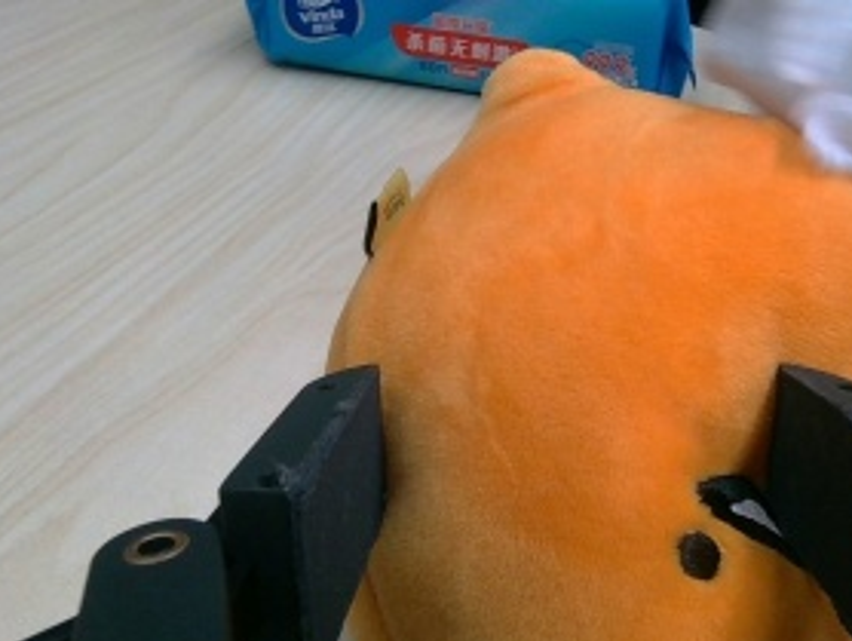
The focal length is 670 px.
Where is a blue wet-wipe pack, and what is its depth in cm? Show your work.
Position in the image: (421, 41)
Edges: (262, 47), (691, 47)
Span in the image = 691 - 262 = 429 px
Physical span ≈ 19.8 cm
Distance = focal length · physical span / span in the image = 670 · 19.8 / 429 = 30.9 cm
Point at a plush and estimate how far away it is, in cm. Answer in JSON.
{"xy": [629, 256], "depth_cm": 9.3}
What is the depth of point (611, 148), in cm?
10.2
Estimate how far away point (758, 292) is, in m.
0.09
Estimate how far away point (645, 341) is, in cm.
9.0
